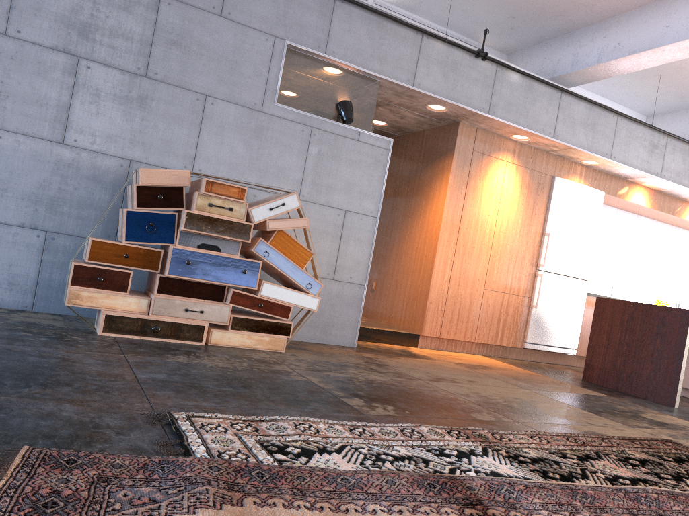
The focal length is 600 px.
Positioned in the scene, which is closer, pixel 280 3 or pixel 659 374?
pixel 280 3

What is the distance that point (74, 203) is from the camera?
4.73 meters

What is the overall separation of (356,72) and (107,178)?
2.57 metres

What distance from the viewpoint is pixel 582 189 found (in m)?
7.93

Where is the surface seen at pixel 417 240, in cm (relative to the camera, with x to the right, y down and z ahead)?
(59, -38, 738)

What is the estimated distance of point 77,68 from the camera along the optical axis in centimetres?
468

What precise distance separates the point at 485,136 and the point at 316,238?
8.98ft

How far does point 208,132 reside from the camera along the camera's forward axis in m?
5.18

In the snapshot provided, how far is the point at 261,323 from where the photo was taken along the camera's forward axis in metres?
4.76

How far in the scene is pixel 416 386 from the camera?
4.35m

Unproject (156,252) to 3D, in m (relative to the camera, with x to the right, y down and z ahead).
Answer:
(-1.58, -0.14, 4.41)

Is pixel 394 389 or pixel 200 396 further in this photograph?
pixel 394 389

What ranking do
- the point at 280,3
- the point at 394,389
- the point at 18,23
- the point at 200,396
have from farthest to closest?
the point at 280,3, the point at 18,23, the point at 394,389, the point at 200,396

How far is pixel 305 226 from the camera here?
4.83 m

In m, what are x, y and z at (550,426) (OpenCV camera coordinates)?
(1.14, 0.98, 3.77)

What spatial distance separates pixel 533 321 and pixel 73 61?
19.3ft

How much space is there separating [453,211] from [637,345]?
2482 mm

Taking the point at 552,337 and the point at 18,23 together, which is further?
the point at 552,337

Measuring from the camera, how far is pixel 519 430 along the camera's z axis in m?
3.48

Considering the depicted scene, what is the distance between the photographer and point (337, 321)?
5908 mm

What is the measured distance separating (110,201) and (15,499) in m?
3.76

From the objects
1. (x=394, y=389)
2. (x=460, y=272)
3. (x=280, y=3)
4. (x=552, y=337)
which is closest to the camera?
(x=394, y=389)

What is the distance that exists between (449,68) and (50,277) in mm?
4324
